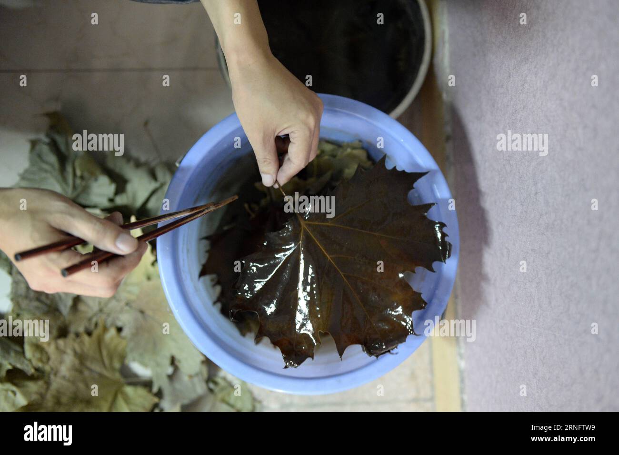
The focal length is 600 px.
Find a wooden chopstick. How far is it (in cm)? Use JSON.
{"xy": [127, 227], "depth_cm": 61.7}
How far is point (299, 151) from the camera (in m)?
0.660
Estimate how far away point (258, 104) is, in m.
0.621
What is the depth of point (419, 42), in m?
0.860
